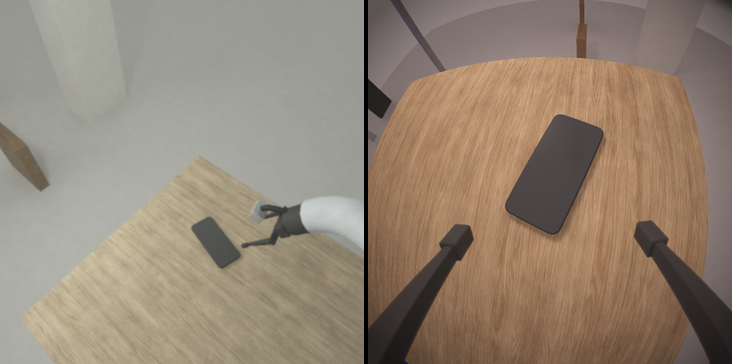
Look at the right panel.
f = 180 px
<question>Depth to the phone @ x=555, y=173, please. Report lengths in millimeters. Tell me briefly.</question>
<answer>216 millimetres.</answer>
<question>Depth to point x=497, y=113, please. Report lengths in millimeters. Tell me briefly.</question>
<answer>267 millimetres.</answer>
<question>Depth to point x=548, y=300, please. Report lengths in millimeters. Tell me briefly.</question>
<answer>180 millimetres.</answer>
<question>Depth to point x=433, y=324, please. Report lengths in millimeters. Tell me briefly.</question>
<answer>175 millimetres.</answer>
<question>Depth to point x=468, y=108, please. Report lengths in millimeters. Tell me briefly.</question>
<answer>281 millimetres.</answer>
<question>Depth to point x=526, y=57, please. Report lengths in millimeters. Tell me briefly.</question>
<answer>1664 millimetres.</answer>
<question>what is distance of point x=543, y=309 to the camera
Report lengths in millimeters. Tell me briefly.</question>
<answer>Around 176 millimetres.</answer>
